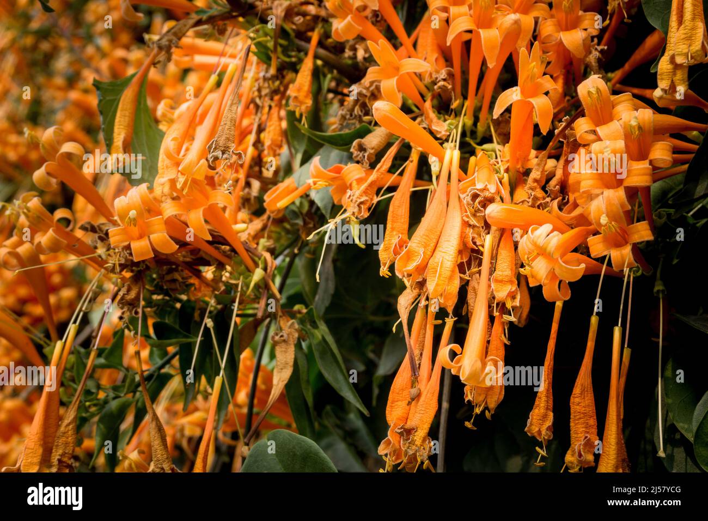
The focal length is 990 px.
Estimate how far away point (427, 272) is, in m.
0.37
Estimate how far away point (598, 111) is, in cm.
36.5
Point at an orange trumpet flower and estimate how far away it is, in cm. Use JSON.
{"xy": [446, 248], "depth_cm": 36.8}
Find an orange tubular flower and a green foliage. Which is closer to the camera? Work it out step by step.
Orange tubular flower: pixel (401, 399), depth ≈ 37.6 cm
Green foliage: pixel (287, 455), depth ≈ 41.7 cm
Depths: 37.6 < 41.7
Closer: orange tubular flower
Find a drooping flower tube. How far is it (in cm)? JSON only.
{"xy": [475, 332], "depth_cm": 35.9}
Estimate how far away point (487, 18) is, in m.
0.40
